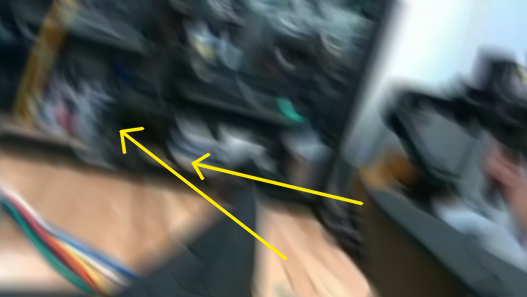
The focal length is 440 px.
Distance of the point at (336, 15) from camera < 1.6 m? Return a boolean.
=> False
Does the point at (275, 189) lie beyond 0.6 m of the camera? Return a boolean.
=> True
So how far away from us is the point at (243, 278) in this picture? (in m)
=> 0.08 m
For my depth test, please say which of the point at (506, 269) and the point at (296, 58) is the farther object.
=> The point at (296, 58)
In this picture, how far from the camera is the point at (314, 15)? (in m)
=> 3.89 m
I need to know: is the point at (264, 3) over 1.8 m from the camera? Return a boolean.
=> True
